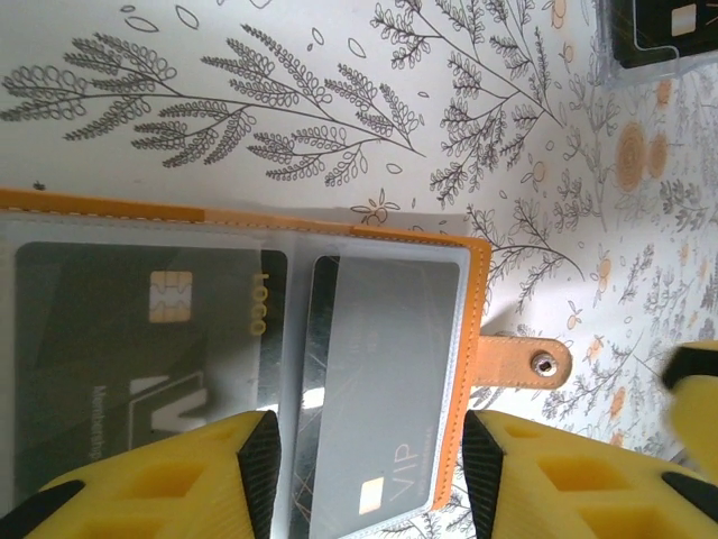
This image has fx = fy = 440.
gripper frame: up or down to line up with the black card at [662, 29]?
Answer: up
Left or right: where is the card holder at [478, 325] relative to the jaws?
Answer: right
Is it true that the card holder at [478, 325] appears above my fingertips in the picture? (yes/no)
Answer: yes
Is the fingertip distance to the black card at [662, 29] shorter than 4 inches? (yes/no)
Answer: no
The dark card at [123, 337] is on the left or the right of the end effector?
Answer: left
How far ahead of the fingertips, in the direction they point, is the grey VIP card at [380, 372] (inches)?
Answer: 1.4 inches
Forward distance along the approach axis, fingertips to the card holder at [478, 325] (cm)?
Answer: 6.5 centimetres
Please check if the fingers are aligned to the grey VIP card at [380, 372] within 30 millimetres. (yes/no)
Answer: yes
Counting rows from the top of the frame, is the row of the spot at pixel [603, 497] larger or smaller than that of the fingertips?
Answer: larger
